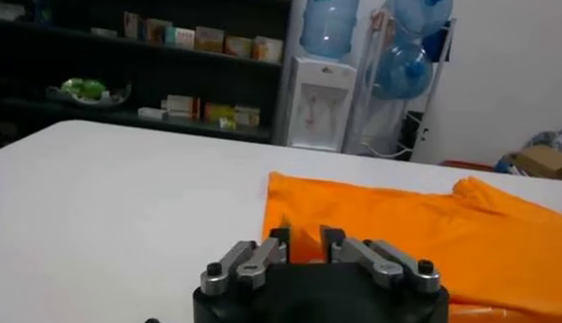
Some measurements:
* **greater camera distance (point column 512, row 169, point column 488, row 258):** point column 512, row 169
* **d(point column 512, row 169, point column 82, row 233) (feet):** 7
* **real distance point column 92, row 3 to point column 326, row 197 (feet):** 6
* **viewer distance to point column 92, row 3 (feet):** 6
